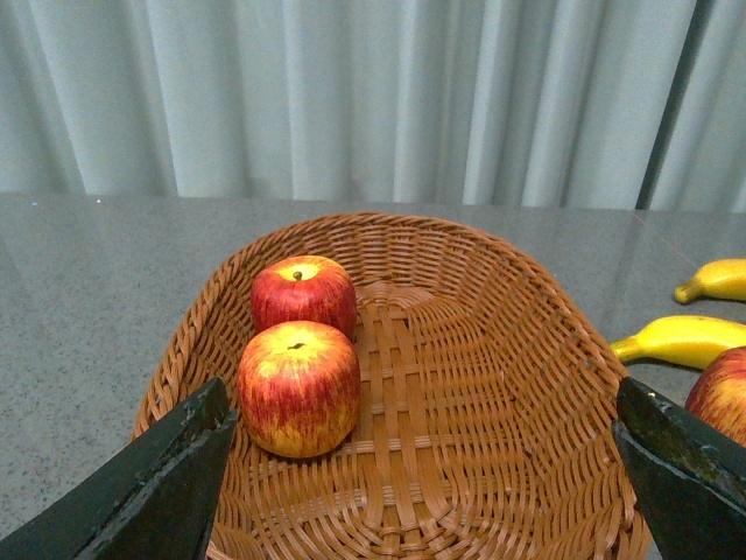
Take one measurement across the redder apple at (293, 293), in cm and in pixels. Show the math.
True size ≈ 6.8 cm
Endpoints: (251, 291), (355, 298)
Size in the image = sqrt((355 - 251)^2 + (298 - 291)^2) = 104 px
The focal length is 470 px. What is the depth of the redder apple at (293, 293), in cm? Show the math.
Distance from the camera = focal length * true size / size in the image = 470 * 6.8 / 104 = 30.7 cm
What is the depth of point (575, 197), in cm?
67.3
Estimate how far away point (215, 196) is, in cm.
65.8
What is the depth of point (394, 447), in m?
0.262
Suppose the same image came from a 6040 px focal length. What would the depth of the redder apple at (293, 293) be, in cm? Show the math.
Distance from the camera = focal length * true size / size in the image = 6040 * 6.8 / 104 = 394.9 cm
